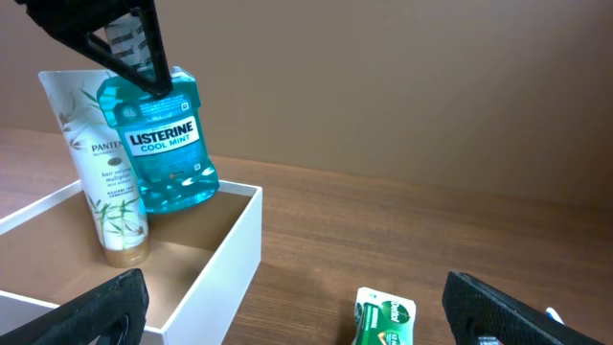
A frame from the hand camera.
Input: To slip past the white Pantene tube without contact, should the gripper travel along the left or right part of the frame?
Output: Right
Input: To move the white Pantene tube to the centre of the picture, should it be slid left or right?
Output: Right
